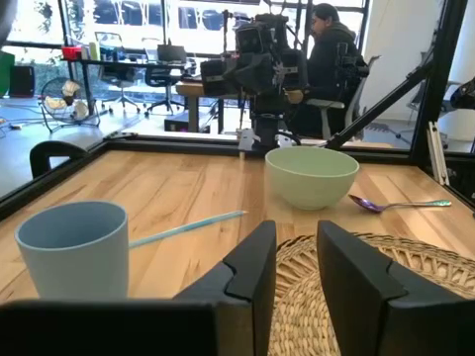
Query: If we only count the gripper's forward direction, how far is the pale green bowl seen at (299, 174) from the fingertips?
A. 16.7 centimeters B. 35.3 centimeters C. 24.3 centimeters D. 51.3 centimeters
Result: B.
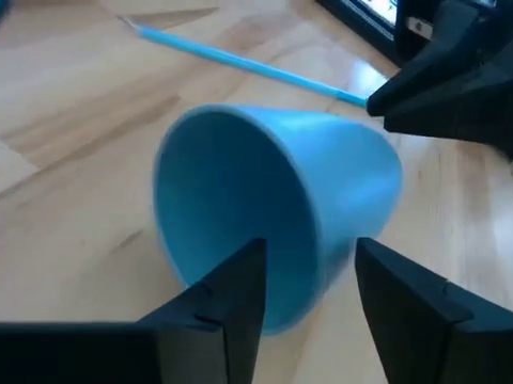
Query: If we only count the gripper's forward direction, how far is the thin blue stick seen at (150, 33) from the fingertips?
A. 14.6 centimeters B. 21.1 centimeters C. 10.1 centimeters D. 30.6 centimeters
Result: A.
